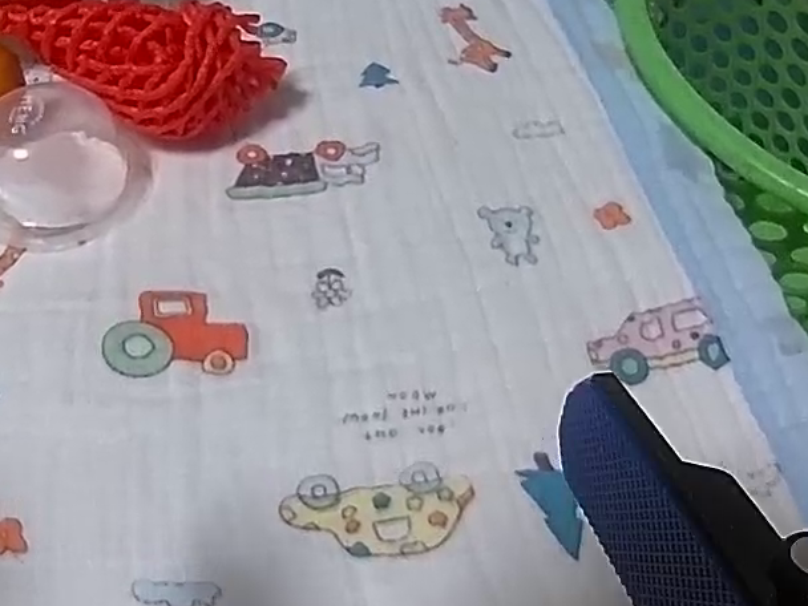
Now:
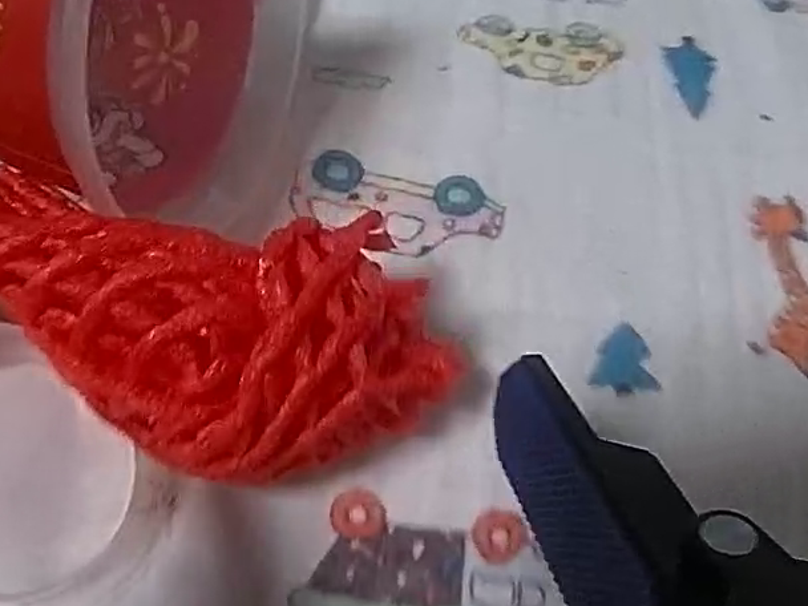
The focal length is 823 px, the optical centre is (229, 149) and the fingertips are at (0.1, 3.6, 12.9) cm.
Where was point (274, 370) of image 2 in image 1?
[207, 68]
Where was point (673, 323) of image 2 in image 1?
[401, 59]
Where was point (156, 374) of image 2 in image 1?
[144, 65]
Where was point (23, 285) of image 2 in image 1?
[70, 37]
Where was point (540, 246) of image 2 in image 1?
[319, 41]
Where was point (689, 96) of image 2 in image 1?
out of view
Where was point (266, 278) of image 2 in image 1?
[200, 26]
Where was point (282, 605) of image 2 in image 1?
[224, 197]
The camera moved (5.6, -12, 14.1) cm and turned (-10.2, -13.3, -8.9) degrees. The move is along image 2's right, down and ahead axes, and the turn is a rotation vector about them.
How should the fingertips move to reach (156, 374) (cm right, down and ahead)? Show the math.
In image 1: (144, 65)
Lens distortion: small
Without the rotation = (144, 65) rotated by (10.2, 13.3, 8.9) degrees = (363, -86)
Disparity in y = -86 − 374 = -460 px
Pixels from centre = -86 − 149 = -235 px
Depth = (focal length × move down − pixels from centre × move ahead) / disparity = (823 × (-12) − (-235) × 14.1) / (-460) = (-9876 − (-3313.5)) / (-460) = -6562.5 / (-460) = 14.3 cm
Right of the camera = (x − centre x) × depth / focal length = (156 − 229) × 14.3 / 823 = -1.3 cm
Down from the camera = (y − centre y) × depth / focal length = (374 − 149) × 14.3 / 823 = 3.9 cm
Offset = (right, down, depth) − fingertips = (-1.3, 3.9, 14.3) − (0.1, 3.6, 12.9) = (-1.4, 0.3, 1.4) cm
Between the fingers? maybe
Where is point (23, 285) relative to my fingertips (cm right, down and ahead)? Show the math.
In image 1: (70, 37)
Lens distortion: small
Without the rotation = (70, 37) rotated by (10.2, 13.3, 8.9) degrees = (291, -124)
Disparity in y = -124 − 285 = -409 px
Pixels from centre = -124 − 149 = -273 px
Depth = (focal length × move down − pixels from centre × move ahead) / disparity = (823 × (-12) − (-273) × 14.1) / (-409) = (-9876 − (-3849.3)) / (-409) = -6026.7 / (-409) = 14.7 cm
Right of the camera = (x − centre x) × depth / focal length = (23 − 229) × 14.7 / 823 = -3.7 cm
Down from the camera = (y − centre y) × depth / focal length = (285 − 149) × 14.7 / 823 = 2.4 cm
Offset = (right, down, depth) − fingertips = (-3.7, 2.4, 14.7) − (0.1, 3.6, 12.9) = (-3.8, -1.2, 1.8) cm
Between the fingers? no
